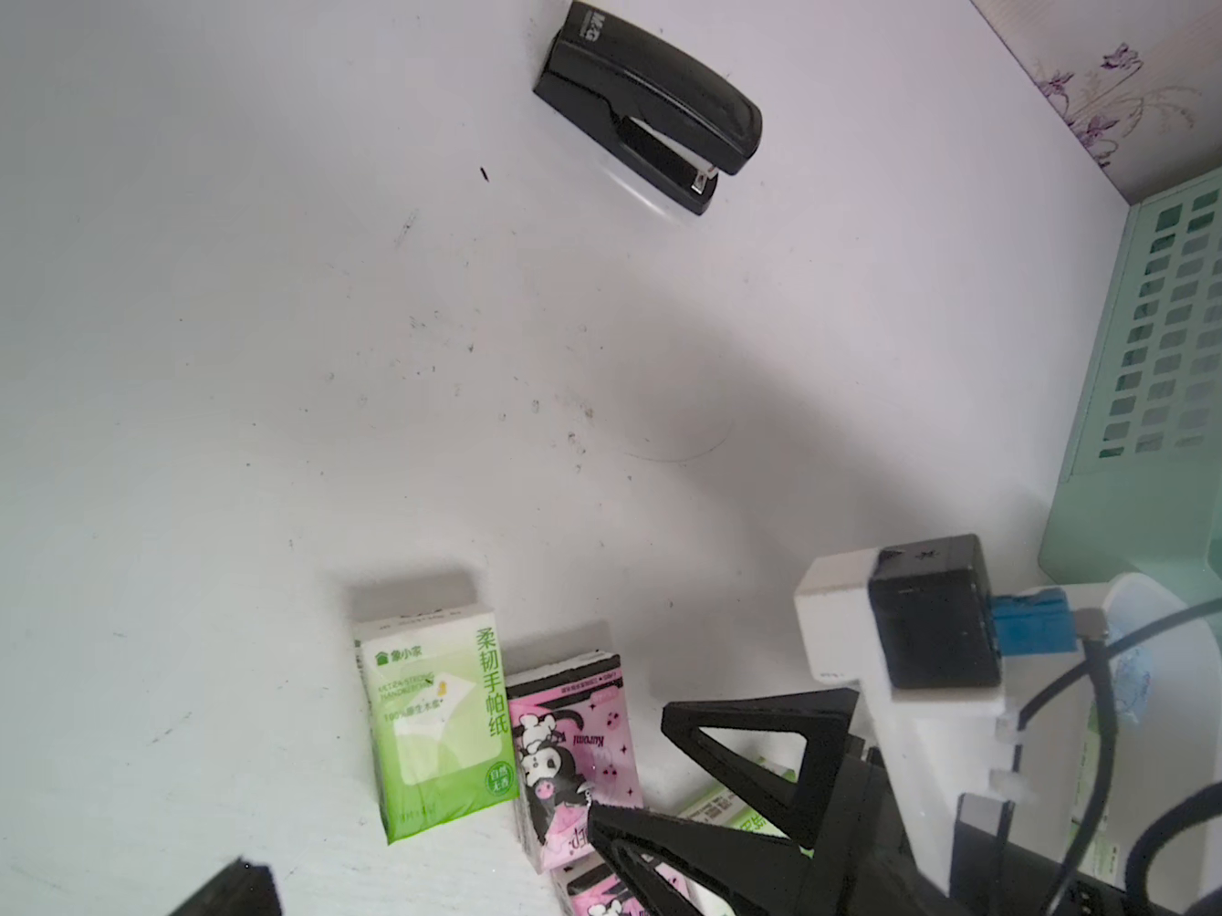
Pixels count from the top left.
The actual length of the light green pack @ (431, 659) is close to seventy-four millimetres.
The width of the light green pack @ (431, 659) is fifty millimetres.
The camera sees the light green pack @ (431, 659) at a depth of two hundred thirty-one millimetres.
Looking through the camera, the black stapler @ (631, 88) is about two hundred seventy-four millimetres away.
